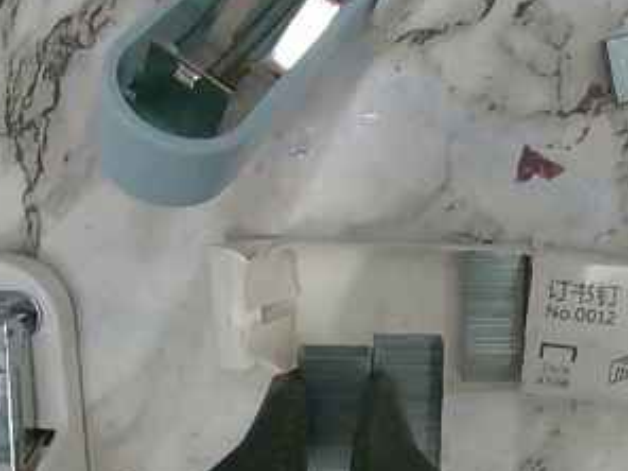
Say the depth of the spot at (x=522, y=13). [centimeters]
Approx. 16.2 cm.
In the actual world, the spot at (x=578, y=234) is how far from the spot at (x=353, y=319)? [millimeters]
Approx. 50 mm.
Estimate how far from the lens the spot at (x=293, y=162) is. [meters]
Approx. 0.177 m.
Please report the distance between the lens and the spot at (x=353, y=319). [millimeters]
Approx. 177 mm.
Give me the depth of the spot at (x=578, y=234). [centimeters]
Approx. 17.0 cm.
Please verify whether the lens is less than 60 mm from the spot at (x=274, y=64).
No.
